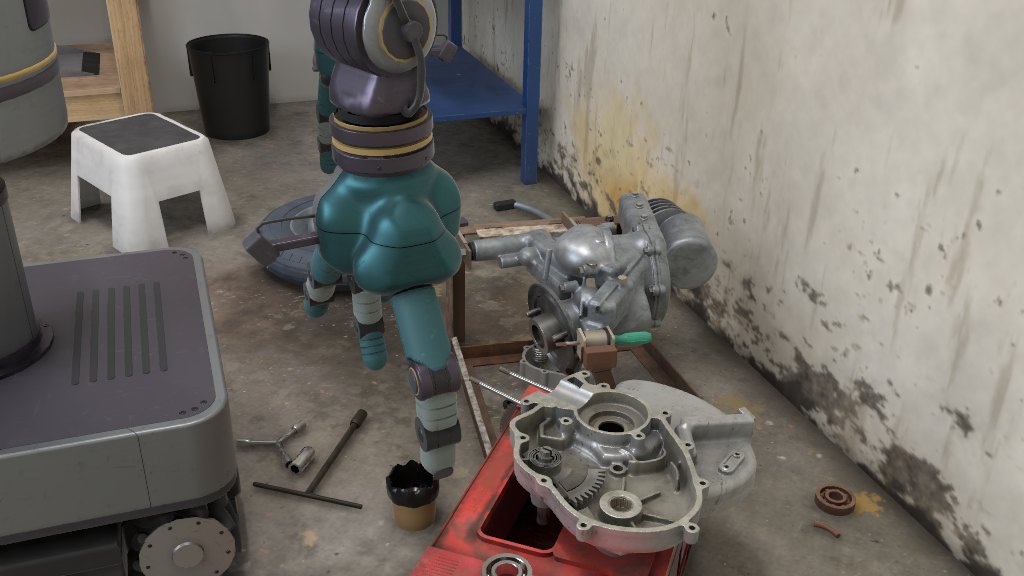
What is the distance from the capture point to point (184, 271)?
5.145ft

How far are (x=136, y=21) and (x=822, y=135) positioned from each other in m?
1.780

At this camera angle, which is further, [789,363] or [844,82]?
[789,363]

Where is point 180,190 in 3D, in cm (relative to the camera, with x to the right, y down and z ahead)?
(-77.0, -22.6, 228.1)

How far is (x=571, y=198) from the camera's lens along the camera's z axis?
260.3 centimetres

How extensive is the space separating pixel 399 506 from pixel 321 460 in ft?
0.729

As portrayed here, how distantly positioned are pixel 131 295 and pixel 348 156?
85.2 centimetres

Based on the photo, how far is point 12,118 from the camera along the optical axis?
1.122 m

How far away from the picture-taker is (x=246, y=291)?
210.4 cm

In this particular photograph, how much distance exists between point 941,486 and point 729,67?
819 mm

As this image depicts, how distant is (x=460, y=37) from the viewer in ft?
10.335

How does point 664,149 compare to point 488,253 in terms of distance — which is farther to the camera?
point 664,149

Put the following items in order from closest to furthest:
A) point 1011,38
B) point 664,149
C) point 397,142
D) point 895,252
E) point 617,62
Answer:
point 397,142 < point 1011,38 < point 895,252 < point 664,149 < point 617,62

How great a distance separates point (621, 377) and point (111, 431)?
0.941 m

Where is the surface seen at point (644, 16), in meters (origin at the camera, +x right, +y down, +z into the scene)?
(0.281, -0.576, 2.084)

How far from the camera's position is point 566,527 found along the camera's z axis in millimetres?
1099

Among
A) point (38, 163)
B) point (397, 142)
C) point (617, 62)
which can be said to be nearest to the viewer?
point (397, 142)

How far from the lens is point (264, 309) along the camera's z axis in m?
2.035

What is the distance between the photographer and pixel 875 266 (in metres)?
1.498

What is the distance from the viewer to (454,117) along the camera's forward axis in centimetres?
252.4

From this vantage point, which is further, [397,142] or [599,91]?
[599,91]

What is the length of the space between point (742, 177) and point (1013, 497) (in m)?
0.742

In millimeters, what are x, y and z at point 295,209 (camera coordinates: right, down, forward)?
(-503, -183, 2285)
